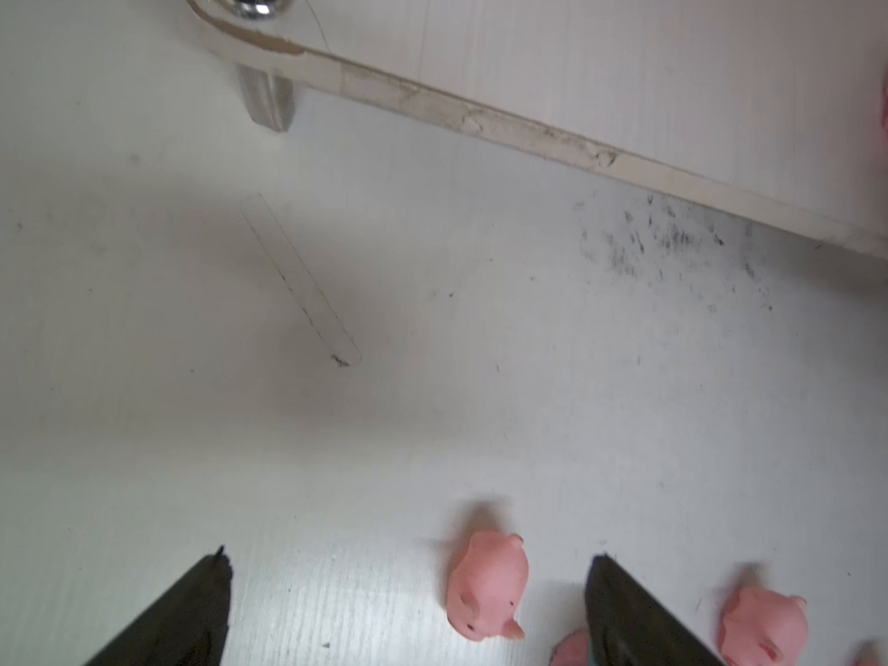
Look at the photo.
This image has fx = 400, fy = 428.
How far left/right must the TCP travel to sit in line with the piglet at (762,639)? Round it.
Right 7 inches.
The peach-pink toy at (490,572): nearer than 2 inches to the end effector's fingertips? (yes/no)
No.
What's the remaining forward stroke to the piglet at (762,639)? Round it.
Approx. 2 inches.
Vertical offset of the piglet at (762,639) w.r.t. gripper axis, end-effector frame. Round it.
Down 5 inches.
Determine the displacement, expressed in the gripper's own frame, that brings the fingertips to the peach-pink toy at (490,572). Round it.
Right 1 inch, down 3 inches, forward 2 inches.
